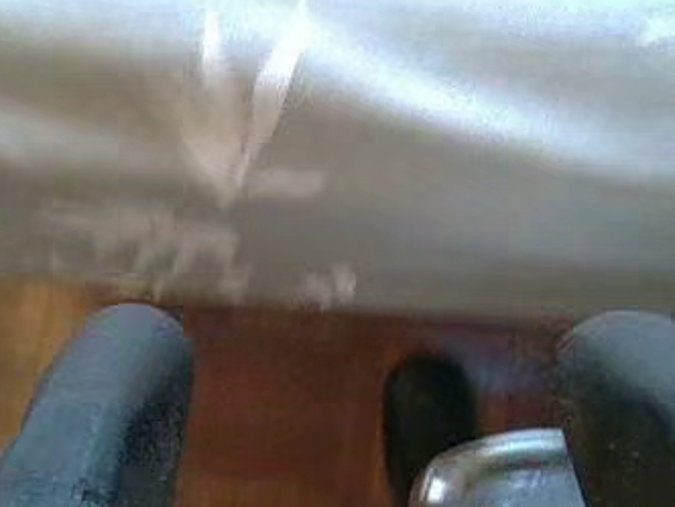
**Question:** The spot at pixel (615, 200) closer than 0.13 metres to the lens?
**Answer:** No.

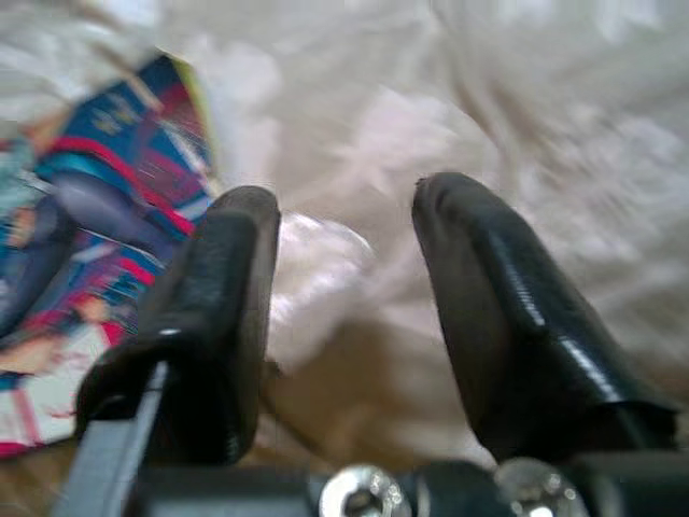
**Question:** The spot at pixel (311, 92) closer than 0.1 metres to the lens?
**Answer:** No.

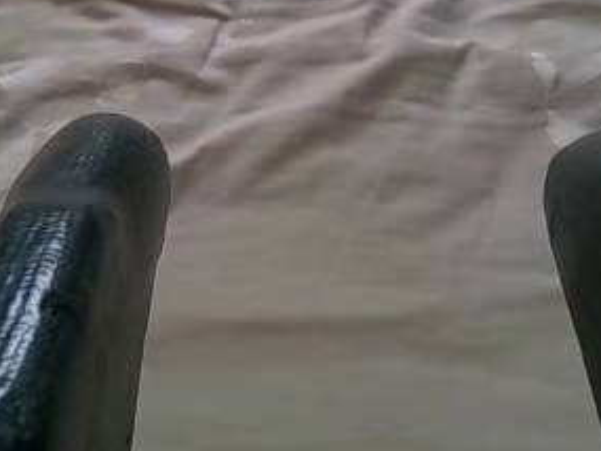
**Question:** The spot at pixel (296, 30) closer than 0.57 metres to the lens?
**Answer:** Yes.

